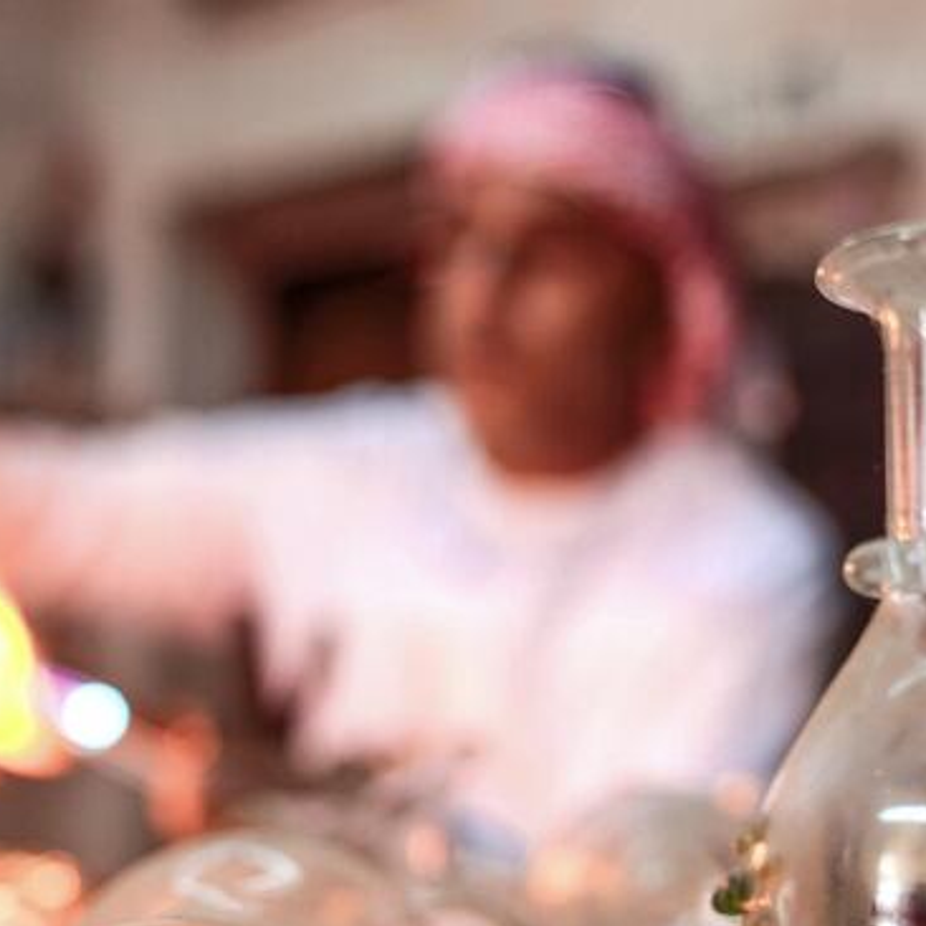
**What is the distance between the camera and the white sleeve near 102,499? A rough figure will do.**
2.3 meters from the camera.

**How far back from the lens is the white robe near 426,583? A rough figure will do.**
2.1 meters from the camera.

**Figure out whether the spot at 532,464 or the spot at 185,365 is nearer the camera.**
The spot at 532,464 is closest.

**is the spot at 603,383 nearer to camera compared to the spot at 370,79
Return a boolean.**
true

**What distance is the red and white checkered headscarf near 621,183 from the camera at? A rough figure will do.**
I'd say 2.0 meters.

